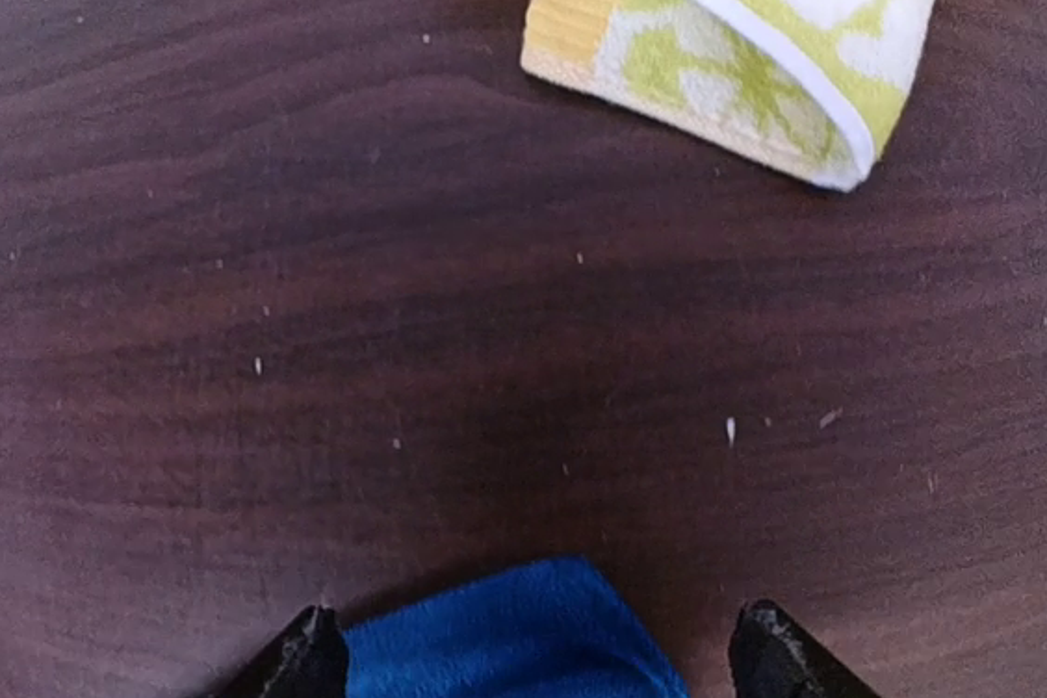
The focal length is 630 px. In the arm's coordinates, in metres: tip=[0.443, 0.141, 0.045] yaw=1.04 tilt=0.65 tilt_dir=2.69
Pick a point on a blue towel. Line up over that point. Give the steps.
Blue towel: at (529, 659)
Going straight down, the gripper lands at: (547, 604)
Error right in the picture ≈ -0.004 m
Error up in the picture ≈ -0.013 m
Picture right, in the arm's axes = (cos(yaw), sin(yaw)) = (cos(1.04), sin(1.04)) = (0.506, 0.862)
Picture up, in the arm's axes = (-sin(yaw), cos(yaw)) = (-0.862, 0.506)
Move = error right × picture right + error up × picture up = -0.004 × (0.506, 0.862) + (-0.013) × (-0.862, 0.506) = (0.009, -0.010) m
Target = tip + move = (0.443, 0.141) + (0.009, -0.010) = (0.452, 0.131) m
Length of the move = √(0.009² + (-0.010)²) = 0.013 m
Already lined up (within 0.02 m)? 0.013 < 0.02, so yes
